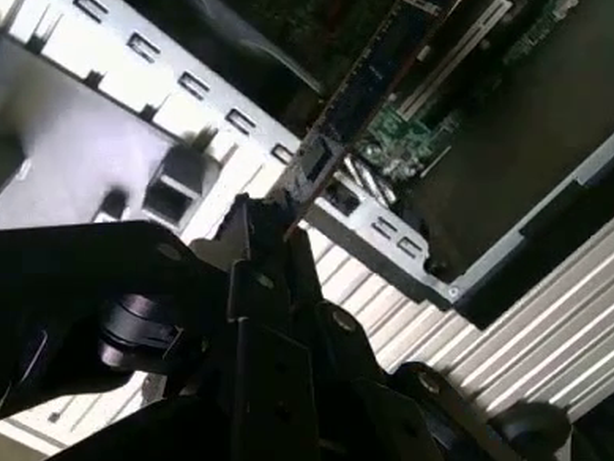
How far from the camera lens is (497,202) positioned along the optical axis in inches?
12.18

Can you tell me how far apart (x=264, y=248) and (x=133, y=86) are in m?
0.293

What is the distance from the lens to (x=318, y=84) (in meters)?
0.253

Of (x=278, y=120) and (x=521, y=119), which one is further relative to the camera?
(x=521, y=119)

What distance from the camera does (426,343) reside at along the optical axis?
0.510 m

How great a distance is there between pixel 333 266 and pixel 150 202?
0.147 meters

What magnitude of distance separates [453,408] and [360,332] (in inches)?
0.93

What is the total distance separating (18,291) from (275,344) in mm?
38

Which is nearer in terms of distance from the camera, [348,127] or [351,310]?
[348,127]

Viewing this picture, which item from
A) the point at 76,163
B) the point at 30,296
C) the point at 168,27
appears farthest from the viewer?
the point at 76,163

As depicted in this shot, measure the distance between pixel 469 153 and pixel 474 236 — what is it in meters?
0.090

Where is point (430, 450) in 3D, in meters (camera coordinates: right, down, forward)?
(0.017, 0.031, 0.087)

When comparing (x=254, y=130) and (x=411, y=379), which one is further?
(x=254, y=130)

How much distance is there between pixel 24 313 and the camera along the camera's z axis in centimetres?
7.8

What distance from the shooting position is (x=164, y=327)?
0.103 m

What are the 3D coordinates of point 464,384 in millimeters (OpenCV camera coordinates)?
(132, 130, 531)

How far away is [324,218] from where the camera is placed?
0.954ft

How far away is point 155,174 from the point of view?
0.414 meters

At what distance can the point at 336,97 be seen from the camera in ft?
0.523

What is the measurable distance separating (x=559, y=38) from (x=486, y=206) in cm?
13.0

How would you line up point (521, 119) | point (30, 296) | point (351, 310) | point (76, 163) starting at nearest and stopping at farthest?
point (30, 296) → point (521, 119) → point (76, 163) → point (351, 310)

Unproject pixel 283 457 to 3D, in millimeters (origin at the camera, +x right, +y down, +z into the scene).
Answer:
(-3, 27, 72)

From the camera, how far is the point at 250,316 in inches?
4.06
